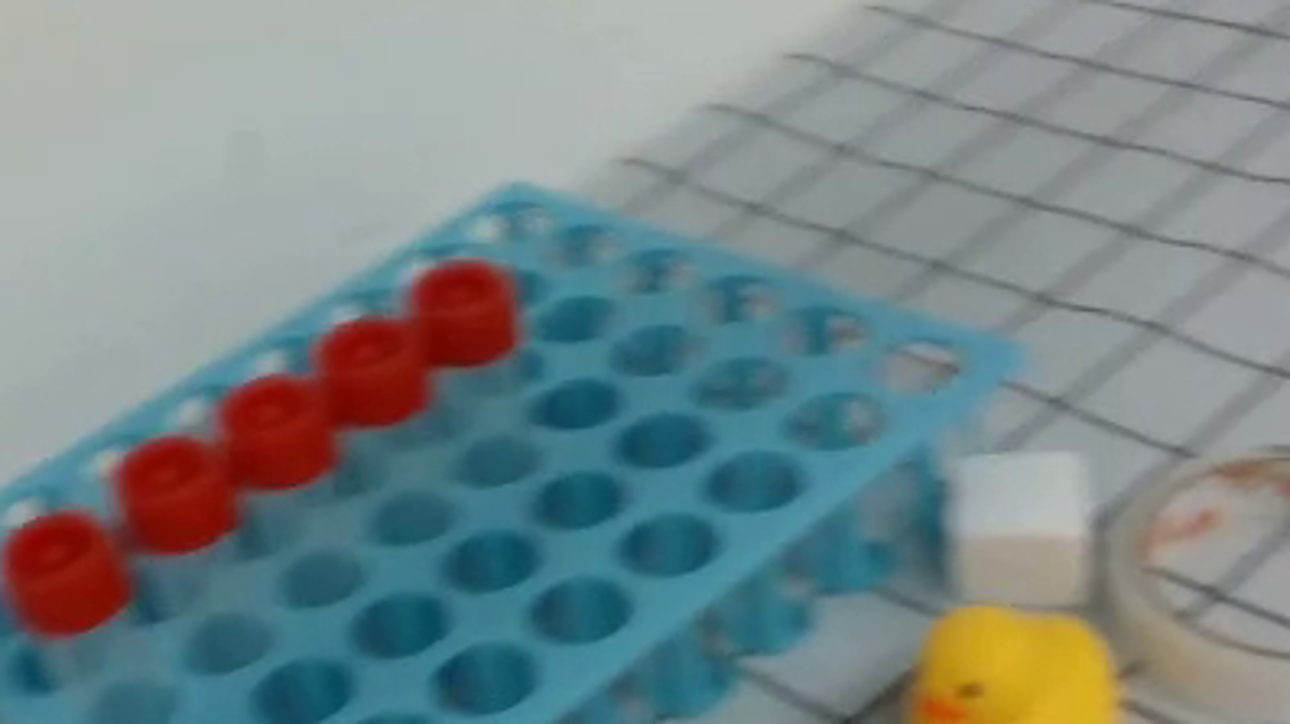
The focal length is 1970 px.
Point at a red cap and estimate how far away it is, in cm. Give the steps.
Pixel: (60, 563)
Edge pixels: (8, 602), (115, 548)
Apparent size = sqrt((115 - 8)^2 + (602 - 548)^2) = 120 px
Physical size ≈ 2.6 cm
Depth = focal length * physical size / apparent size = 1970 * 2.6 / 120 = 42.7 cm
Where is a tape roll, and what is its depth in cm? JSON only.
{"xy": [1275, 686], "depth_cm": 46.3}
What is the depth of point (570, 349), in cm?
56.9
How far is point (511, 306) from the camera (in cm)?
49.4
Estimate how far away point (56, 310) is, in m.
0.620
